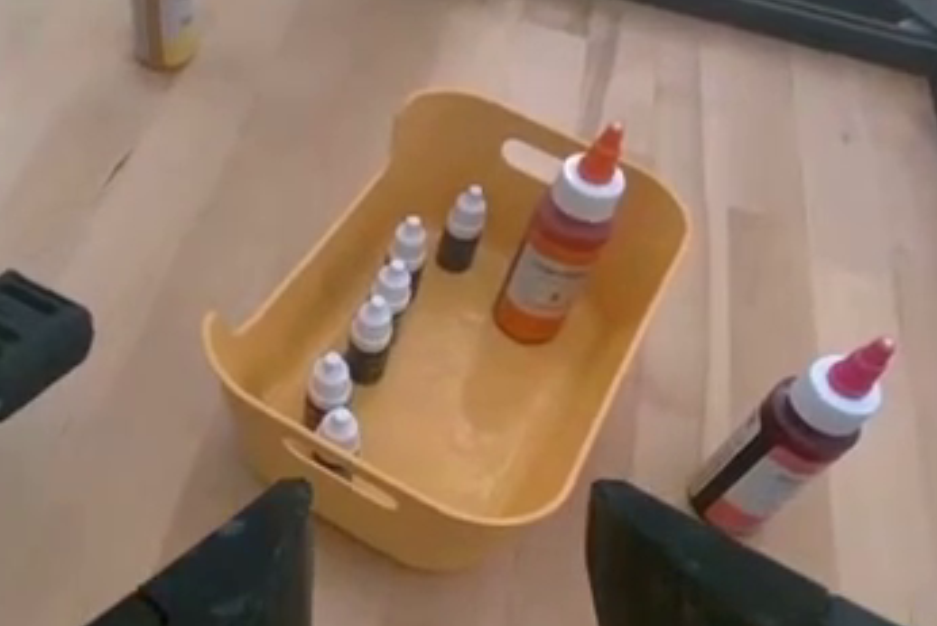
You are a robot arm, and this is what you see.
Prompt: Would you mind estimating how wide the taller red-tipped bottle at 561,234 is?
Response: roughly 3.2 centimeters

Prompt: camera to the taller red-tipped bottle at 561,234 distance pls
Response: roughly 37.4 centimeters

